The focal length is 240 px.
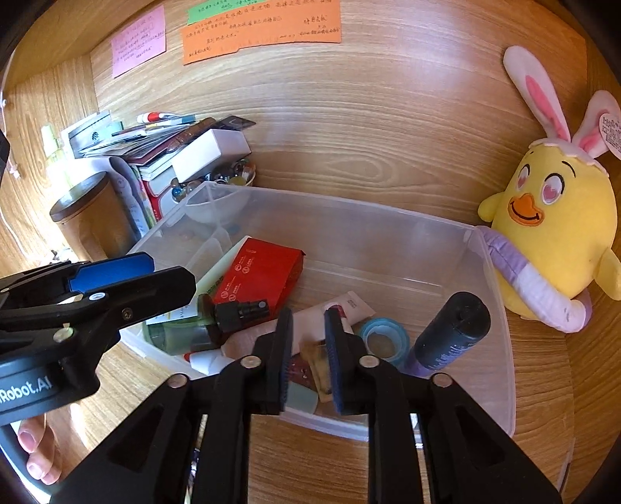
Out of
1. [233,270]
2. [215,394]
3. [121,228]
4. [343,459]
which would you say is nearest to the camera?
[215,394]

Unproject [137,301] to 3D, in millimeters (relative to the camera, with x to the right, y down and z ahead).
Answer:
(-79, 21, 91)

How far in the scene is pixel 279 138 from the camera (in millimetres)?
270

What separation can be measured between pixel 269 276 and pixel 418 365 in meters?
0.130

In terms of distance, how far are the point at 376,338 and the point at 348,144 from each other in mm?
211

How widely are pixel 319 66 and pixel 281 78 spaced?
0.153 ft

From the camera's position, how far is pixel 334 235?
21.0cm

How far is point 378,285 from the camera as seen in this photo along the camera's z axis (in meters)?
0.217

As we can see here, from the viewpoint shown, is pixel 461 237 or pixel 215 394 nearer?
pixel 215 394

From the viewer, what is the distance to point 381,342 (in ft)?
0.515

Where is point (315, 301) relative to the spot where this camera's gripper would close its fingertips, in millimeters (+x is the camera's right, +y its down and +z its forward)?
(7, 2, 77)

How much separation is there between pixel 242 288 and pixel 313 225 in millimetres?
82

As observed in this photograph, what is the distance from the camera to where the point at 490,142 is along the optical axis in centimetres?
18.7

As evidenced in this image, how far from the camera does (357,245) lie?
0.209 meters

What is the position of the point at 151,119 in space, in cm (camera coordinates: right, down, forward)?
(-23.3, -20.8, 26.2)

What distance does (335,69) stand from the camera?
195 mm

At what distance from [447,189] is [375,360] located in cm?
25.6

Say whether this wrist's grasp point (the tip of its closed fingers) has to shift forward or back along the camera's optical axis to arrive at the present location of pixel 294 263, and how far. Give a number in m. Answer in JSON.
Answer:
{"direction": "forward", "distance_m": 0.071}

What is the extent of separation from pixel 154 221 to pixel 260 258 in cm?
18.0

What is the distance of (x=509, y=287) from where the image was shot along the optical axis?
0.151 meters

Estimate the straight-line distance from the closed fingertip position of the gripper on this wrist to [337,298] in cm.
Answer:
7.4

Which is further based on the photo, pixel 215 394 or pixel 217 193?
pixel 217 193

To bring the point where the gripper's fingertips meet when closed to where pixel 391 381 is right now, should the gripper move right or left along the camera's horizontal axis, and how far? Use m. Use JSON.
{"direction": "right", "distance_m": 0.026}

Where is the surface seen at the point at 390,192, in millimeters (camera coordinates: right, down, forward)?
(105, -80, 277)

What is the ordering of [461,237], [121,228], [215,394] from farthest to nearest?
[121,228], [461,237], [215,394]

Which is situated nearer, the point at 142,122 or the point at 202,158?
the point at 202,158

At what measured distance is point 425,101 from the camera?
19.0 cm
